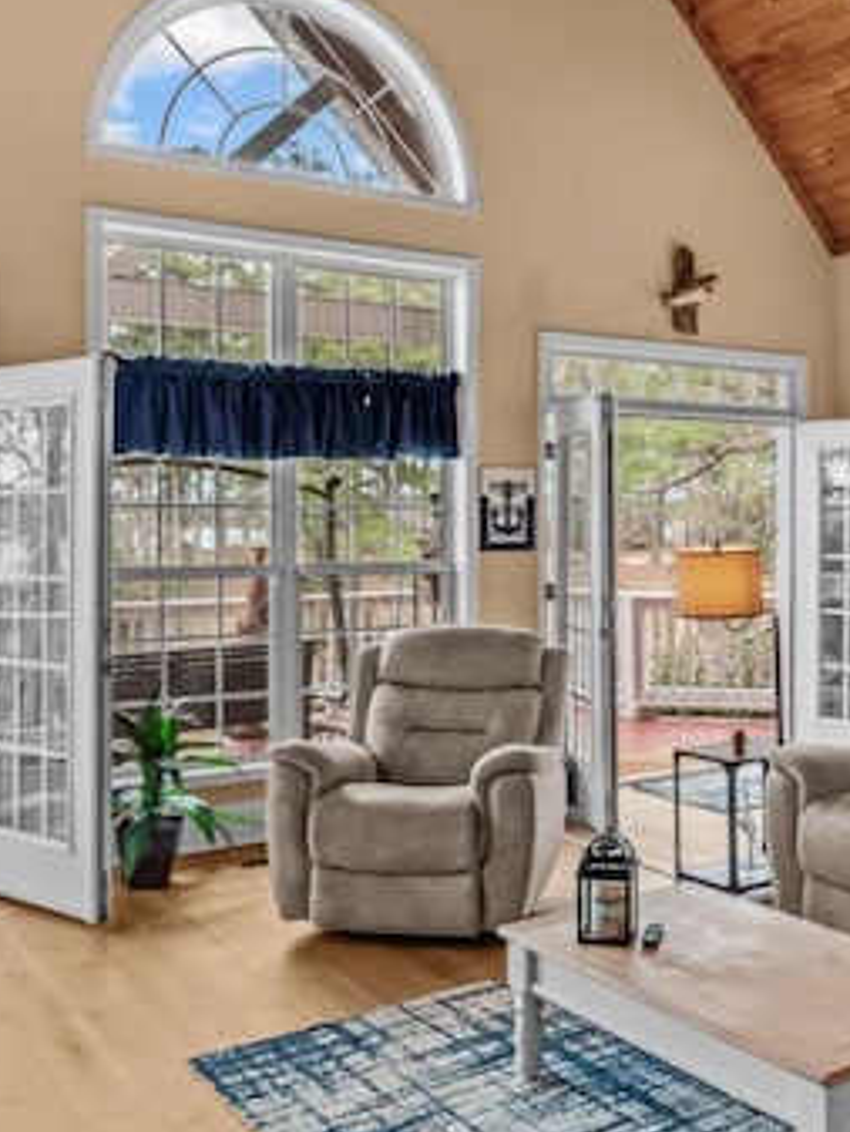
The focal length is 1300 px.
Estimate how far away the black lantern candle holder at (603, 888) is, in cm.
308.2
